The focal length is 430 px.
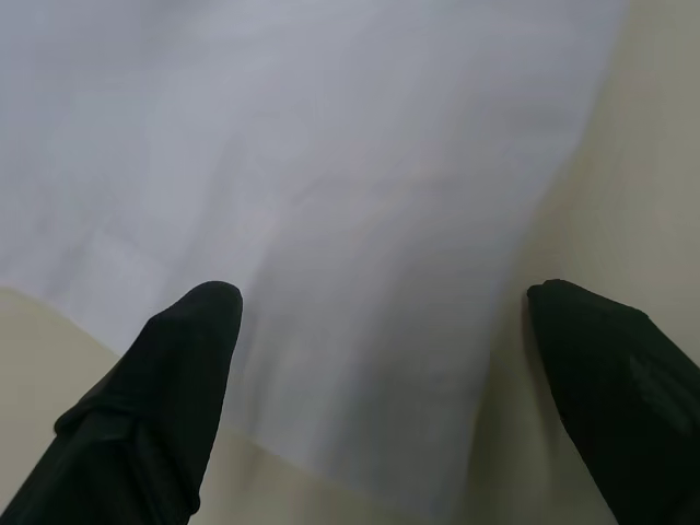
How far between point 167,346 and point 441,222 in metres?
0.07

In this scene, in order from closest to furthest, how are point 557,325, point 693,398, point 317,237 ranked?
point 693,398 < point 557,325 < point 317,237

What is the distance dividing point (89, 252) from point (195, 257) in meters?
0.04

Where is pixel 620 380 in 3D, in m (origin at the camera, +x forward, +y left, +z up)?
(0.066, -0.042, -0.018)

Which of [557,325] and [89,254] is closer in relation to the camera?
[557,325]

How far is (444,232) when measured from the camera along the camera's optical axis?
0.10m

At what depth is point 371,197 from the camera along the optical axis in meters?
0.11

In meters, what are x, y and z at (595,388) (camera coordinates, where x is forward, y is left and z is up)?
(0.073, -0.042, -0.021)

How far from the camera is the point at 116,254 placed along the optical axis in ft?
0.44

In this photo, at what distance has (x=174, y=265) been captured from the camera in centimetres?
12.8

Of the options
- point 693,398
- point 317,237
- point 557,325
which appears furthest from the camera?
point 317,237

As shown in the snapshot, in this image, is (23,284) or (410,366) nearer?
(410,366)

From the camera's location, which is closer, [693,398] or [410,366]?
[693,398]

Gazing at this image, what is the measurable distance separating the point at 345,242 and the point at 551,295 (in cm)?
5.0

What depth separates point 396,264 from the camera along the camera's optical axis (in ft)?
0.34

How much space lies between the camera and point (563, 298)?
3.31 inches

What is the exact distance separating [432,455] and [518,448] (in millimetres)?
18

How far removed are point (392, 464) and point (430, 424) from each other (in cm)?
1.2

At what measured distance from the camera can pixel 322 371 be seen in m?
0.10

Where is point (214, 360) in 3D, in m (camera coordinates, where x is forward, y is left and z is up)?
(0.080, 0.025, -0.018)

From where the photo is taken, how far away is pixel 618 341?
68mm

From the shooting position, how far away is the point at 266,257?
0.12m
